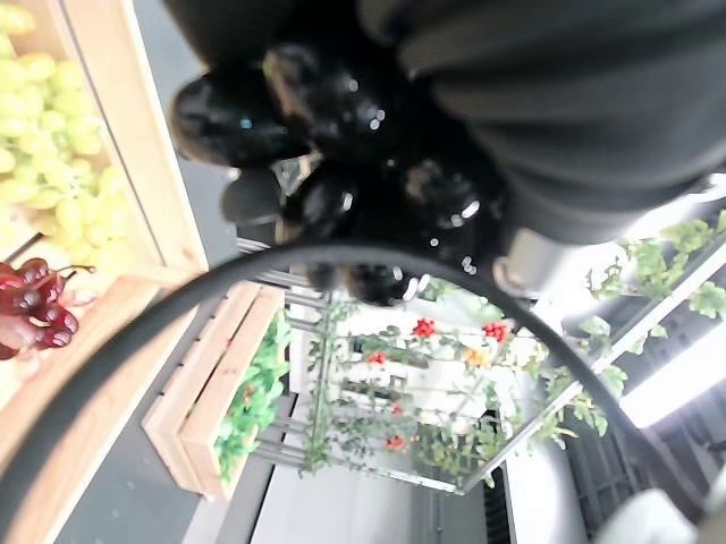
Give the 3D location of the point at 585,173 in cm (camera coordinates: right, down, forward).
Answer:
(3.6, -2.0, 6.0)

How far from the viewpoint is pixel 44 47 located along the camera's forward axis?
1.031 ft

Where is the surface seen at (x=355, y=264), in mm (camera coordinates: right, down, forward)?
(-4, -7, 96)

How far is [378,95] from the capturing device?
0.244ft

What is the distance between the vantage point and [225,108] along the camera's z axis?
86 mm

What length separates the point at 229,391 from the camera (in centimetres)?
86.2

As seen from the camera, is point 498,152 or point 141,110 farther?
point 141,110

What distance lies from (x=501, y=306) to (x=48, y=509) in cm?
47.6

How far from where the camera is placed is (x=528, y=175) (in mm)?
66

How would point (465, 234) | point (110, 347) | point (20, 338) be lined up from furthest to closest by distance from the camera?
1. point (20, 338)
2. point (465, 234)
3. point (110, 347)

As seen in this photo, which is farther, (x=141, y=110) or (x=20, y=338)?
(x=141, y=110)

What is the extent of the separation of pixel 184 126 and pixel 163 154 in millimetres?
386

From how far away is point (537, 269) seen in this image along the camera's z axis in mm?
94

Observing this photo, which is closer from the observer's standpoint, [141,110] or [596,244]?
[596,244]

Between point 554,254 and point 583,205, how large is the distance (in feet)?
0.070

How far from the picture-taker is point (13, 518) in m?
0.070

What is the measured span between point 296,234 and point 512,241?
5.8cm

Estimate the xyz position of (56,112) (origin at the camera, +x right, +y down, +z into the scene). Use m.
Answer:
(-0.282, -0.160, 0.320)

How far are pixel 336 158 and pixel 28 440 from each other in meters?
0.086

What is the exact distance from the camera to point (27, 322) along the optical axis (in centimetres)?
28.0

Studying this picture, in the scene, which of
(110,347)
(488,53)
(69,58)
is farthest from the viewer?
(69,58)

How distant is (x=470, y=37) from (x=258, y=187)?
7.6 centimetres

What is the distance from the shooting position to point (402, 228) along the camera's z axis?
95 millimetres
